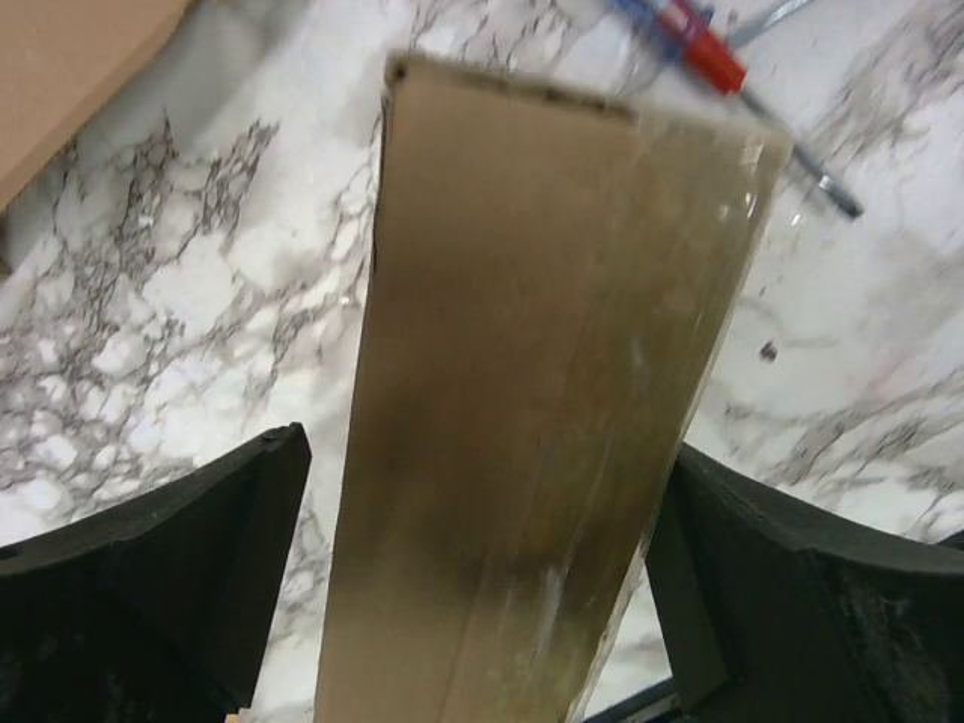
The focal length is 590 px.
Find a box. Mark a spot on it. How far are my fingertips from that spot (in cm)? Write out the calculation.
Where the fingertips would meet: pixel (463, 443), depth: about 14.9 cm
Box: pixel (567, 232), depth: about 8.6 cm
Forward = object depth - fingertip depth = 8.6 - 14.9 = -6.3 cm
Right of the fingertips: about 1.8 cm
Down from the fingertips: about -3.9 cm
Straight-line distance = sqrt(forward^2 + right^2 + down^2) = sqrt((-6.3)^2 + 1.8^2 + (-3.9)^2) = 7.6 cm
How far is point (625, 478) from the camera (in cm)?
9.9
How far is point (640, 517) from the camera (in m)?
0.102
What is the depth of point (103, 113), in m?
0.287
